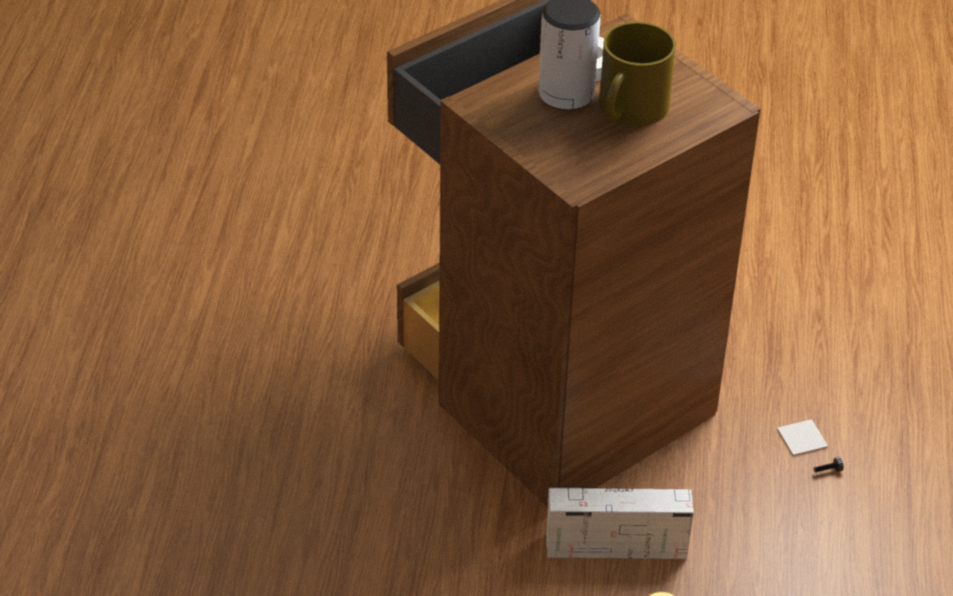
I'd like to know how much farther the bolt at (x=834, y=465) is than the mug at (x=636, y=73) from where the camera is. (in metres) Tell me briefly.
My estimate is 0.35 metres.
Is the point at (x=653, y=512) less than 5.3 metres away from where the picture was taken? Return a boolean.
true
quick q: the point at (x=172, y=40) under 2 metres from the cam? Return a boolean.
false
